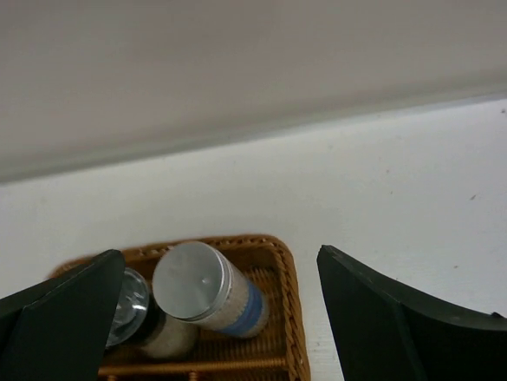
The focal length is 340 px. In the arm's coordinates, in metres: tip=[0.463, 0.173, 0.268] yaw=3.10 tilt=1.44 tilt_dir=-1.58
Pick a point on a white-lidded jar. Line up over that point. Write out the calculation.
White-lidded jar: at (199, 288)
Spot straight below the gripper: (283, 352)
Error right in the picture ≈ -0.043 m
Error up in the picture ≈ 0.023 m
Picture right, in the arm's axes = (cos(yaw), sin(yaw)) = (cos(3.10), sin(3.10)) = (-0.999, 0.042)
Picture up, in the arm's axes = (-sin(yaw), cos(yaw)) = (-0.042, -0.999)
Move = error right × picture right + error up × picture up = -0.043 × (-0.999, 0.042) + 0.023 × (-0.042, -0.999) = (0.042, -0.025) m
New position = tip + move = (0.463, 0.173) + (0.042, -0.025) = (0.505, 0.148) m
Distance to move = √(0.042² + (-0.025)²) = 0.049 m
Lined up before moving (within 0.02 m)? 0.049 ≥ 0.02, so no
